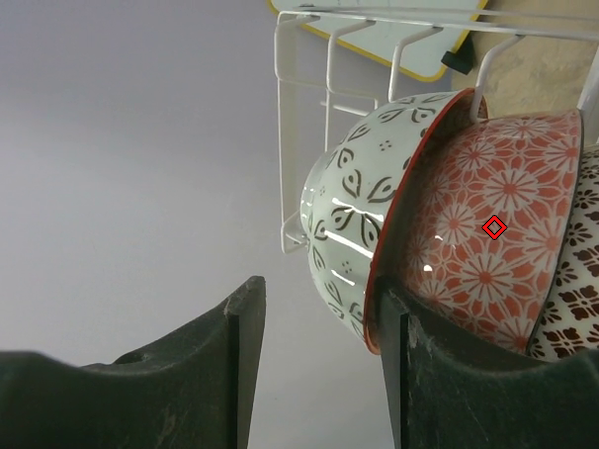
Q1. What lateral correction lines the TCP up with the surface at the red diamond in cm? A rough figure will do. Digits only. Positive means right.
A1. 5

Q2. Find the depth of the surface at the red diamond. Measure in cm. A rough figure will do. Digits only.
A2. 10

